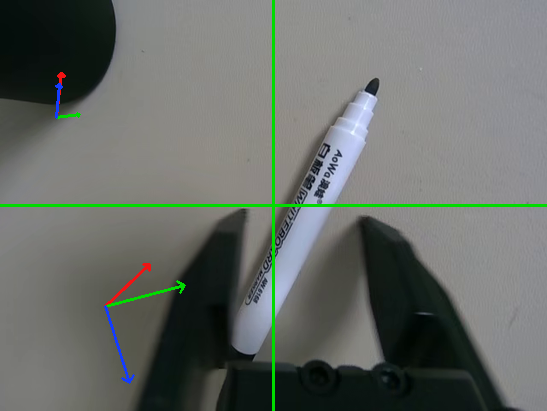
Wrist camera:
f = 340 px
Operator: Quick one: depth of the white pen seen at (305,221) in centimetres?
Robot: 12.6 centimetres.
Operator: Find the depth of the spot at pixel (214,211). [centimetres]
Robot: 14.7 centimetres.
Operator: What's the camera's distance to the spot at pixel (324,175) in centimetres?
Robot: 12.4 centimetres.
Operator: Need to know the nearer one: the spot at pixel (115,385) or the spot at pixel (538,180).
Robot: The spot at pixel (538,180).
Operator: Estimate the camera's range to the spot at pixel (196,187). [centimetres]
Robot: 14.7 centimetres.
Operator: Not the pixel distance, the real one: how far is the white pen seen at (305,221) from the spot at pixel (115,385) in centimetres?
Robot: 13.5 centimetres.
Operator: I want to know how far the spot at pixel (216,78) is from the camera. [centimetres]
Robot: 13.8 centimetres.
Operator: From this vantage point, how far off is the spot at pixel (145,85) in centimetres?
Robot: 14.5 centimetres.
